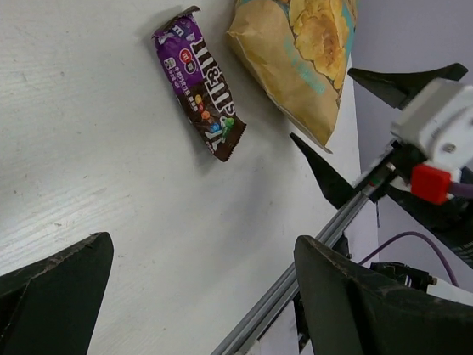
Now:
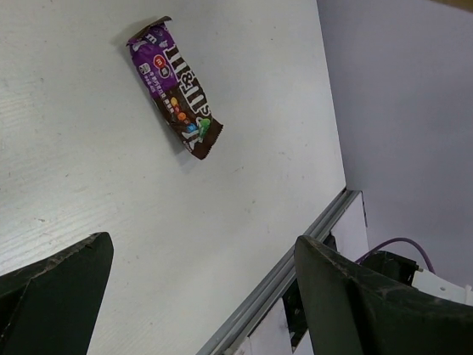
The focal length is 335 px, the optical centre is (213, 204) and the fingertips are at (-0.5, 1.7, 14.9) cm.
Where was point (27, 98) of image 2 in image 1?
[46, 94]
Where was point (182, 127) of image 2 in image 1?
[205, 127]
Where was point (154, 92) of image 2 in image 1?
[178, 88]
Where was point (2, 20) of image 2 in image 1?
[22, 8]
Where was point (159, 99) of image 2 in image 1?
[183, 96]
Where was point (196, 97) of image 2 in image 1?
[221, 94]
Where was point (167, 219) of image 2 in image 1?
[185, 222]
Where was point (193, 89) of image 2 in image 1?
[218, 86]
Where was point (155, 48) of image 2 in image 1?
[182, 42]
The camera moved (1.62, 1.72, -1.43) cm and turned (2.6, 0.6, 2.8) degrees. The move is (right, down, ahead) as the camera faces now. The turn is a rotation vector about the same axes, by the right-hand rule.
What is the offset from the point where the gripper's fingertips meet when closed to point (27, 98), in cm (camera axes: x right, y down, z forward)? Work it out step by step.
Same point in image 1: (46, 94)
Lens distortion: small
Corrected for the turn = (46, 94) rotated by (-2.6, -0.6, -2.8) degrees = (39, 118)
Disparity in y = 118 - 98 = 20 px
Pixels from centre = 118 - 204 = -86 px
Depth = (focal length × move down - pixels from centre × move ahead) / disparity = (335 × 1.72 - (-86) × (-1.43)) / 20 = (576.2 - 122.98) / 20 = 453.22 / 20 = 22.7 cm
Right of the camera ≈ -12.8 cm
Down from the camera ≈ -7.2 cm
Offset = (right, down, depth) - fingertips = (-12.8, -7.2, 22.7) - (-0.5, 1.7, 14.9) = (-12.3, -8.9, 7.8) cm
Is that point where the fingertips would close? no
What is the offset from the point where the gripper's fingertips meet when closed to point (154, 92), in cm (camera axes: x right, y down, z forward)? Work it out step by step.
Same point in image 1: (178, 88)
Lens distortion: small
Corrected for the turn = (178, 88) rotated by (-2.6, -0.6, -2.8) degrees = (170, 107)
Disparity in x = 170 - 154 = 16 px
Pixels from centre = 170 - 213 = -43 px
Depth = (focal length × move right - pixels from centre × move ahead) / disparity = (335 × 1.62 - (-43) × (-1.43)) / 16 = (542.7 - 61.49) / 16 = 481.21 / 16 = 30.1 cm
Right of the camera = (x - centre x) × depth / focal length = (154 - 213) × 30.1 / 335 = -5.3 cm
Down from the camera = (y - centre y) × depth / focal length = (92 - 204) × 30.1 / 335 = -10.1 cm
Offset = (right, down, depth) - fingertips = (-5.3, -10.1, 30.1) - (-0.5, 1.7, 14.9) = (-4.8, -11.8, 15.2) cm
Is that point where the fingertips would close? no
